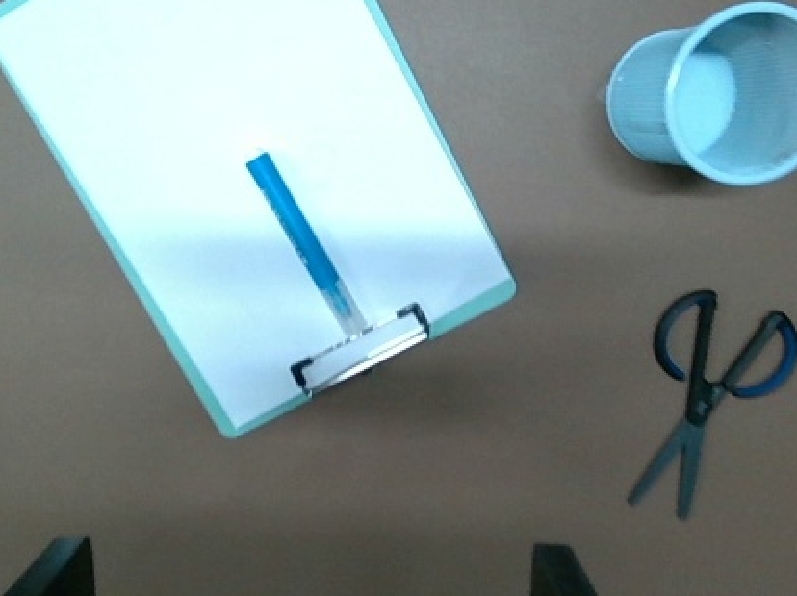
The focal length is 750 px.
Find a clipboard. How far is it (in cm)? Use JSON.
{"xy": [220, 37], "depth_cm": 45.4}
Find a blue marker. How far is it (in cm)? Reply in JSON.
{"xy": [268, 177], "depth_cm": 45.9}
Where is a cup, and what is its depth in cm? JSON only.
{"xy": [734, 97], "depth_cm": 45.8}
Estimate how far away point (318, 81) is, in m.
0.460
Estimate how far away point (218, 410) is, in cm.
50.4
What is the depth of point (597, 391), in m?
0.506
